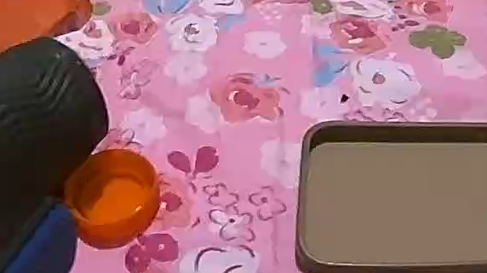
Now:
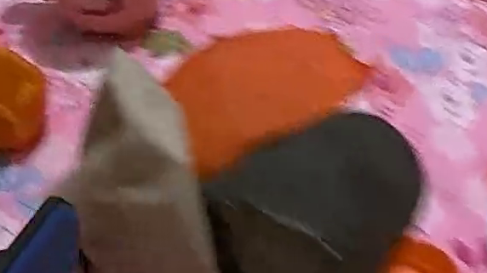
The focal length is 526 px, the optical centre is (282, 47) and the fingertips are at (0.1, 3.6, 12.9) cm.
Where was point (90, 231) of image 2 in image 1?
out of view
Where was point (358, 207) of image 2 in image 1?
out of view
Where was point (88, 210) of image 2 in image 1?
out of view
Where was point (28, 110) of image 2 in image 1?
out of view
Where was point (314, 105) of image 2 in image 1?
[13, 42]
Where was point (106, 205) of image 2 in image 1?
out of view
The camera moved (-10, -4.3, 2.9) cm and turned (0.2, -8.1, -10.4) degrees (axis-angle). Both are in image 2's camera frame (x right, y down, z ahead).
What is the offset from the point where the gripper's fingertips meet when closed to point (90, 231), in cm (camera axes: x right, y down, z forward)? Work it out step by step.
Same point in image 1: out of view, so can't triangulate
Depth ≈ 16.8 cm
Right of the camera ≈ -6.7 cm
Down from the camera ≈ 6.5 cm
From the fingertips = (right, down, depth) - fingertips = (-6.7, 6.5, 16.8) - (0.1, 3.6, 12.9) = (-6.8, 2.9, 3.9) cm
Between the fingers? no
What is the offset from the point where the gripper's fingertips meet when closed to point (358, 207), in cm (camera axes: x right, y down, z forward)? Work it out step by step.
Same point in image 1: out of view, so can't triangulate
Depth ≈ 15.0 cm
Right of the camera ≈ 2.3 cm
Down from the camera ≈ 4.7 cm
From the fingertips = (right, down, depth) - fingertips = (2.3, 4.7, 15.0) - (0.1, 3.6, 12.9) = (2.2, 1.1, 2.1) cm
Between the fingers? no
